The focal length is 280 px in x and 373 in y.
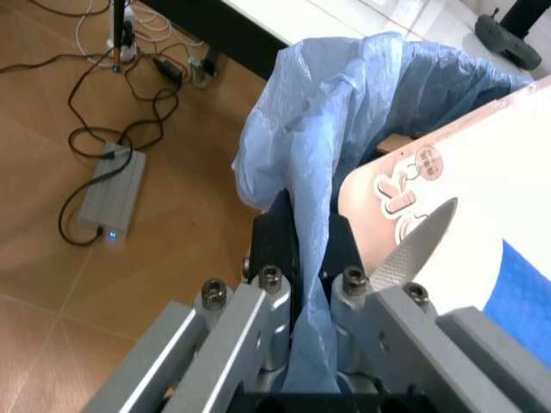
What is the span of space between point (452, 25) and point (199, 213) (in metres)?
0.85

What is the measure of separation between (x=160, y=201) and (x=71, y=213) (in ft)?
0.86

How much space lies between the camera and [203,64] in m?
1.26

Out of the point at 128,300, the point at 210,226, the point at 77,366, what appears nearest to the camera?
the point at 77,366

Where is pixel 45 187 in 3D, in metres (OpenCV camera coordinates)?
(-0.699, -0.047, 0.839)

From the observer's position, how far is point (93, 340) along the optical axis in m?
0.73

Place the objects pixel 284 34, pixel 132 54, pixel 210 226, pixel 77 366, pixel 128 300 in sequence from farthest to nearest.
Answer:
1. pixel 132 54
2. pixel 210 226
3. pixel 128 300
4. pixel 77 366
5. pixel 284 34

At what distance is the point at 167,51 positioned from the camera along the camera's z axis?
1.34m

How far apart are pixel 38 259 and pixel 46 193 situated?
16.7 cm

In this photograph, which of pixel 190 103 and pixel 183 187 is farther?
pixel 190 103

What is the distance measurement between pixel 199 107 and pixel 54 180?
60.9cm

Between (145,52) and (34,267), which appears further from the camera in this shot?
(145,52)

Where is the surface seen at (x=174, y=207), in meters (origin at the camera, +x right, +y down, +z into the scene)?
(-0.358, 0.001, 0.998)

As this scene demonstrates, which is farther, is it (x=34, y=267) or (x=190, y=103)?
(x=190, y=103)

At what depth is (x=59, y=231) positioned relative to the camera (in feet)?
2.64

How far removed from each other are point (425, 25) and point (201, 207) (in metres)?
0.82

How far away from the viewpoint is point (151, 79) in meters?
1.22

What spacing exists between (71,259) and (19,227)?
14.8 cm

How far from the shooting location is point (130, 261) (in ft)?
2.80

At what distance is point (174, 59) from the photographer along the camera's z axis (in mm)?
1332

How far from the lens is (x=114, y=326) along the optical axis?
0.76 metres

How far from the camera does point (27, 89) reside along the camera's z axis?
3.118ft

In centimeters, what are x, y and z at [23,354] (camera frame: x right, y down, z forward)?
(-59.9, 26.4, 65.8)
